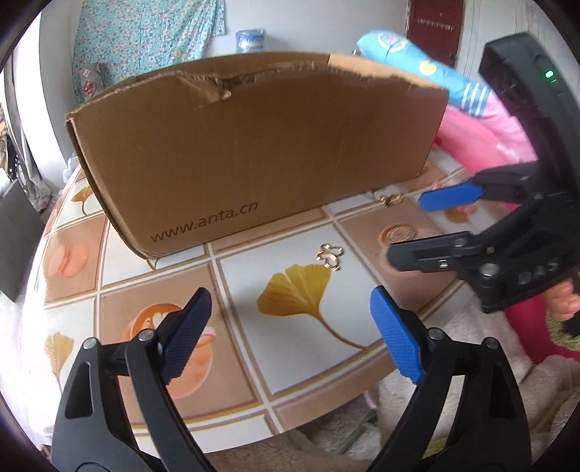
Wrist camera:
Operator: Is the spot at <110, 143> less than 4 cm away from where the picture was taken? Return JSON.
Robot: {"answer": false}
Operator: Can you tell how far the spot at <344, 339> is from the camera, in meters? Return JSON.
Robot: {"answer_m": 0.111}
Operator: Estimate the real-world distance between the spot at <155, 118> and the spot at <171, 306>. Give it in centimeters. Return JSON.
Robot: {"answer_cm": 10.6}
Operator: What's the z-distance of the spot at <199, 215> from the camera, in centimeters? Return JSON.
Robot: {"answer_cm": 13.2}
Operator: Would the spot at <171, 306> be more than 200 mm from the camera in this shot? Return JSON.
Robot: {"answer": false}
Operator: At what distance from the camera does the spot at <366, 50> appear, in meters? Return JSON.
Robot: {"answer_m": 0.599}
